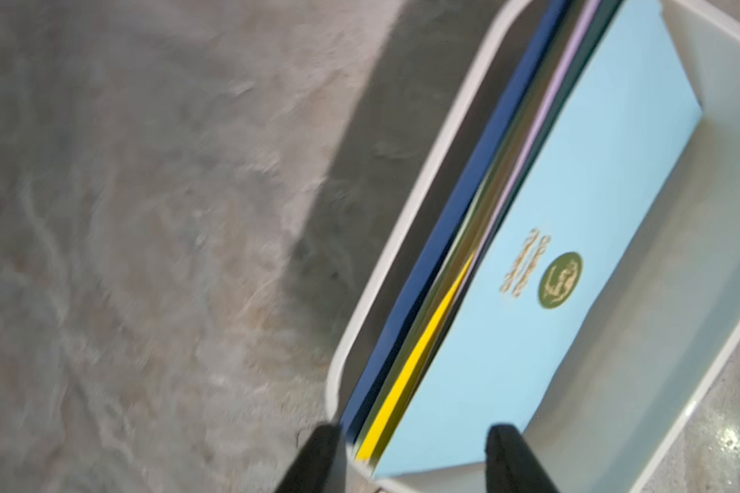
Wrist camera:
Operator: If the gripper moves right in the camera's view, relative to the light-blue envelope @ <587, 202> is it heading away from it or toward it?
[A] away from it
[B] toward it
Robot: B
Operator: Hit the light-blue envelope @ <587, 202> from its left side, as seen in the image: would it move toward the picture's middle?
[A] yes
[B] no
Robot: B
